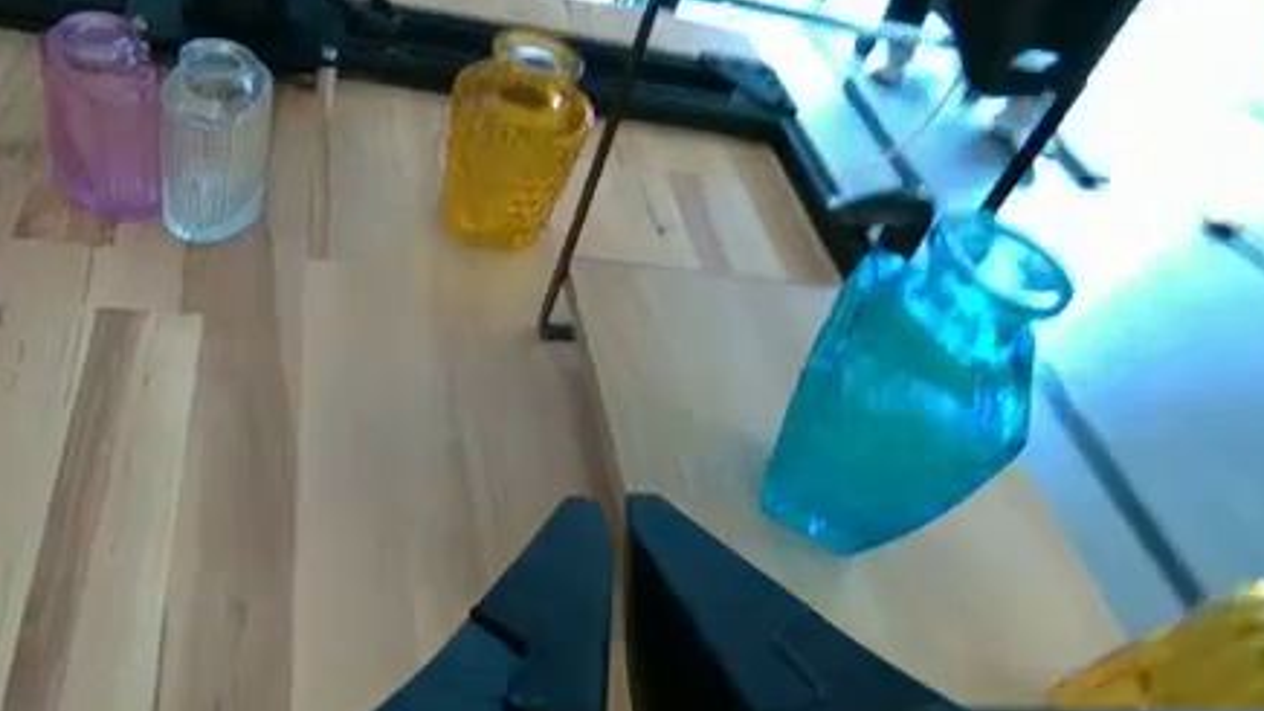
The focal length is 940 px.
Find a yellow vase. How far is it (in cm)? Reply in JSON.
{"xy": [517, 100], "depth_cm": 46.8}
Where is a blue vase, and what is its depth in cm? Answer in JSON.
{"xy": [903, 430], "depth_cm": 30.6}
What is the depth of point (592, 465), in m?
0.423
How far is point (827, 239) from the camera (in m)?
0.593
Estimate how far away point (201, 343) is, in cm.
41.4
